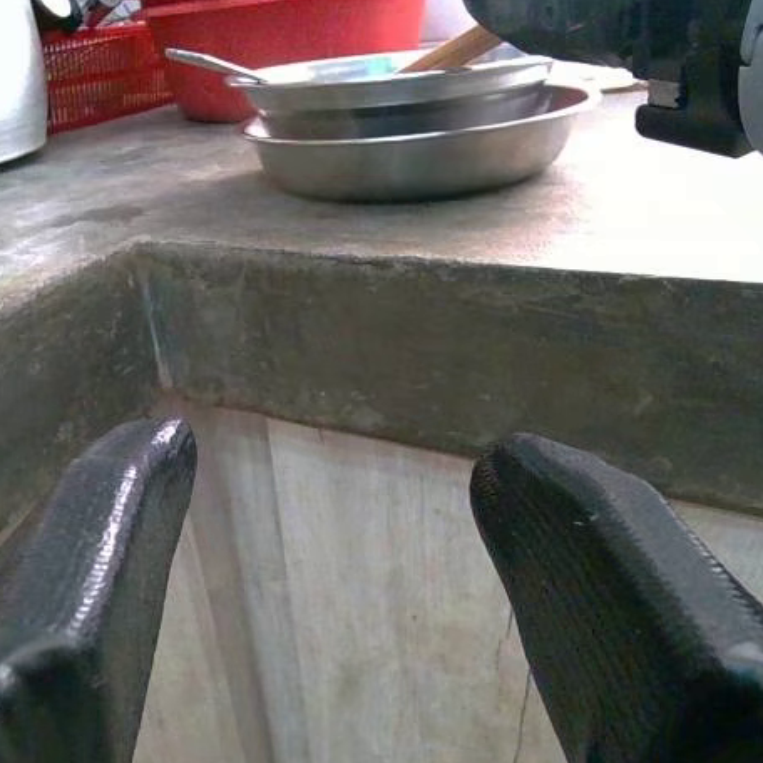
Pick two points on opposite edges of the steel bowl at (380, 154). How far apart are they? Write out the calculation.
Physical size ≈ 13.3 cm
Endpoints: (265, 169), (568, 132)
Size in the image = √((568 − 265)² + (169 − 132)²) = 305 px
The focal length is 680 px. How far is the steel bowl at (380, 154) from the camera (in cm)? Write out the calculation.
Distance from the camera = focal length × physical size / size in the image = 680 × 13.3 / 305 = 29.7 cm
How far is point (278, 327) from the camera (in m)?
0.271
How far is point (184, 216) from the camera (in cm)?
31.5
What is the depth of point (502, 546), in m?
0.094
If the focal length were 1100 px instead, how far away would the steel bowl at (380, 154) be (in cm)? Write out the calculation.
Distance from the camera = focal length × physical size / size in the image = 1100 × 13.3 / 305 = 48.0 cm
